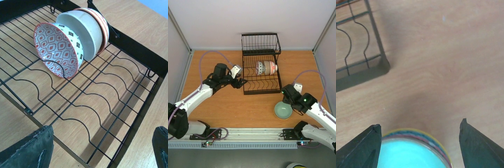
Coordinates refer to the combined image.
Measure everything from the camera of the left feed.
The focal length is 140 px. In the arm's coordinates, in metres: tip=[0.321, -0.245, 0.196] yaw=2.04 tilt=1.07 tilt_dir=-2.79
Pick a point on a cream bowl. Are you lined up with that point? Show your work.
Cream bowl: pixel (87, 30)
Going straight down, the gripper lands at: (82, 161)
Error right in the picture ≈ -0.019 m (as if seen from straight overhead; perspective puts the point's pixel right of the landing spot)
Error up in the picture ≈ 0.213 m
Picture right, in the arm's axes = (cos(yaw), sin(yaw)) = (cos(2.04), sin(2.04)) = (-0.452, 0.892)
Picture up, in the arm's axes = (-sin(yaw), cos(yaw)) = (-0.892, -0.452)
Move = error right × picture right + error up × picture up = -0.019 × (-0.452, 0.892) + 0.213 × (-0.892, -0.452) = (-0.181, -0.113) m
Goal = tip + move = (0.321, -0.245) + (-0.181, -0.113) = (0.140, -0.358) m
Distance to move = √((-0.181)² + (-0.113)²) = 0.213 m
Lined up (within 0.02 m)? 0.213 ≥ 0.02, so no
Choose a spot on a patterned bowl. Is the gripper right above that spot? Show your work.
Patterned bowl: pixel (58, 50)
Going straight down, the gripper lands at: (82, 161)
Error right in the picture ≈ -0.078 m
Error up in the picture ≈ 0.224 m
Picture right, in the arm's axes = (cos(yaw), sin(yaw)) = (cos(2.04), sin(2.04)) = (-0.452, 0.892)
Picture up, in the arm's axes = (-sin(yaw), cos(yaw)) = (-0.892, -0.452)
Move = error right × picture right + error up × picture up = -0.078 × (-0.452, 0.892) + 0.224 × (-0.892, -0.452) = (-0.165, -0.171) m
Goal = tip + move = (0.321, -0.245) + (-0.165, -0.171) = (0.156, -0.416) m
Distance to move = √((-0.165)² + (-0.171)²) = 0.238 m
Lined up (within 0.02 m)? 0.238 ≥ 0.02, so no
